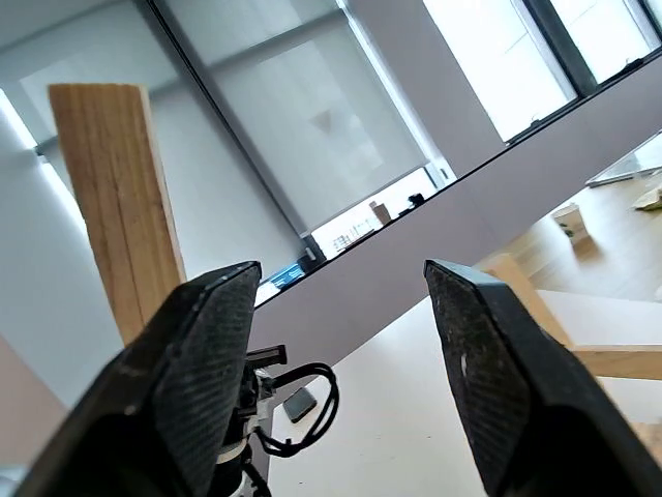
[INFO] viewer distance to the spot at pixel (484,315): 6.3 cm
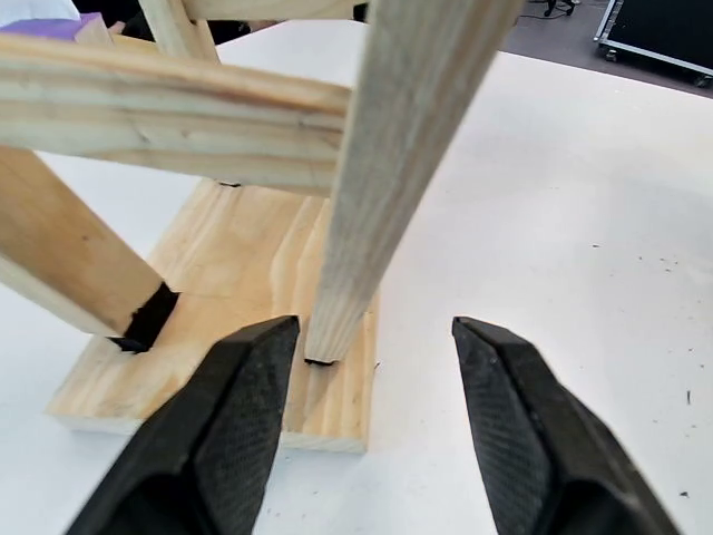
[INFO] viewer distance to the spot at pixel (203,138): 6.3 cm
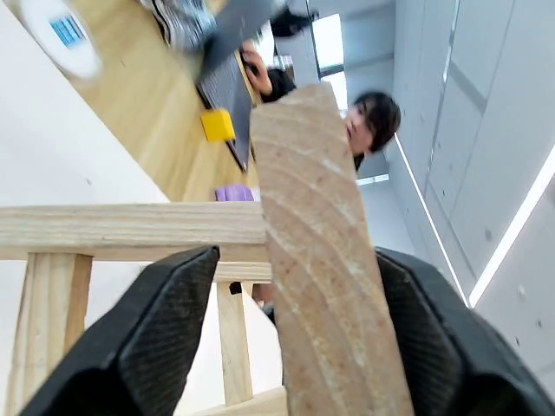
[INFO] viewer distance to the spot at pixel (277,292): 7.1 cm
